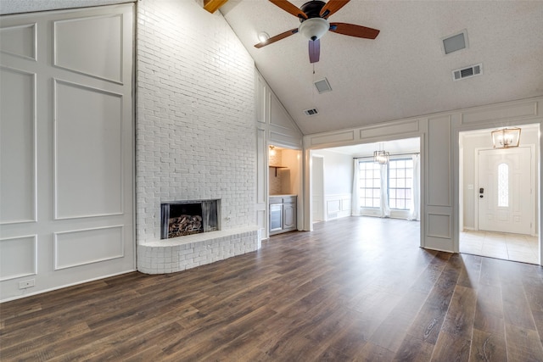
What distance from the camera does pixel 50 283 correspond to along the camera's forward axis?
2.97 m

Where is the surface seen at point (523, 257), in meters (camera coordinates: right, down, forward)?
(4.32, 1.31, 4.23)

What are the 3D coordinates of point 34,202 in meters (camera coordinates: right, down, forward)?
(-2.74, 0.25, 2.84)

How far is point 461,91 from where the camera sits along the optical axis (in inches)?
165

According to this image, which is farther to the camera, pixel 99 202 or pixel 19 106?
pixel 99 202

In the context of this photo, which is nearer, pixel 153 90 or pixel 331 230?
pixel 153 90

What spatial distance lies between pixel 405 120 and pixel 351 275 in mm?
3462

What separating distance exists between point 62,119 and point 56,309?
2.18 metres

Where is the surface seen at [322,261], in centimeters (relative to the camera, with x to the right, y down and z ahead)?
(85, 133, 407)

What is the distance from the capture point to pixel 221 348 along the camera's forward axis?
6.32ft

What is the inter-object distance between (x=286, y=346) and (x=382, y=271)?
2205 millimetres

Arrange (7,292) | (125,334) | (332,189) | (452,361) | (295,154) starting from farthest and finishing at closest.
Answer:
(332,189), (295,154), (7,292), (125,334), (452,361)

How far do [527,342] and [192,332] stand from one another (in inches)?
108

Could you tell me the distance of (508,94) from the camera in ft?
13.1

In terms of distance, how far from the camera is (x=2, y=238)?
8.74 feet

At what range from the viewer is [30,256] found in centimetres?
284

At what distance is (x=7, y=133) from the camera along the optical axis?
2.70 m

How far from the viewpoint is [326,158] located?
8.69 metres

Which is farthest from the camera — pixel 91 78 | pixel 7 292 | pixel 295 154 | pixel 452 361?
pixel 295 154

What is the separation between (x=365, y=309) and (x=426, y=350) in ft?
2.19

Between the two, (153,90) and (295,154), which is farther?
(295,154)

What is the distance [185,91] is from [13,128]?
2216 millimetres

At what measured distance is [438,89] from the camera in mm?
4301
